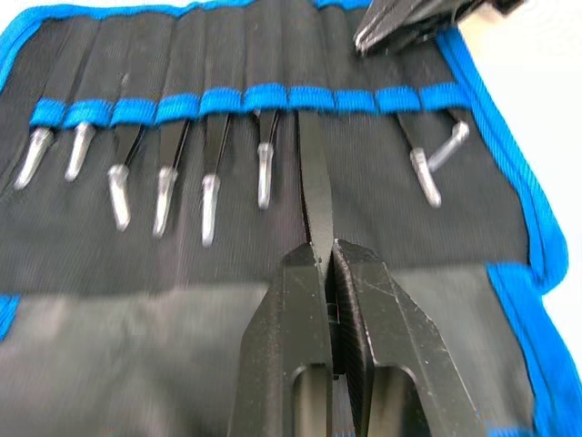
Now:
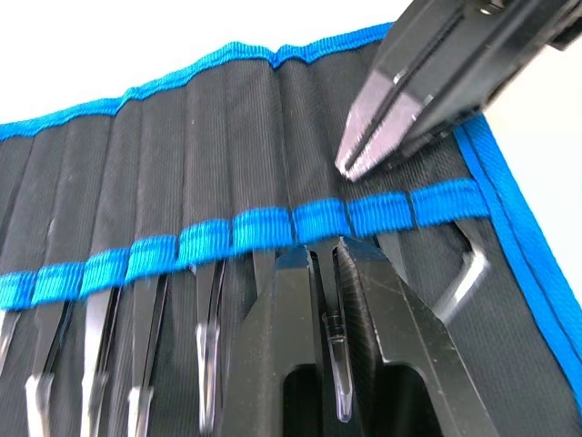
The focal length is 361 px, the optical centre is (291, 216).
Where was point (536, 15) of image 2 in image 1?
out of view
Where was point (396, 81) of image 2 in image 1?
out of view
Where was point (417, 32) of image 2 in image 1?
out of view
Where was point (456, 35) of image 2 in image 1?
out of view
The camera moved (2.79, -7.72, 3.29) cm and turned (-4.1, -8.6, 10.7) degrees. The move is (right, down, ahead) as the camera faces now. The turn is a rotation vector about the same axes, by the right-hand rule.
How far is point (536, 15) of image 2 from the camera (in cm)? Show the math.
Match in image 1: out of view, so can't triangulate
Depth by eye ≈ 8.6 cm
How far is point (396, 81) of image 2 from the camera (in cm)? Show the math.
Match in image 1: out of view, so can't triangulate
Depth by eye ≈ 10.3 cm
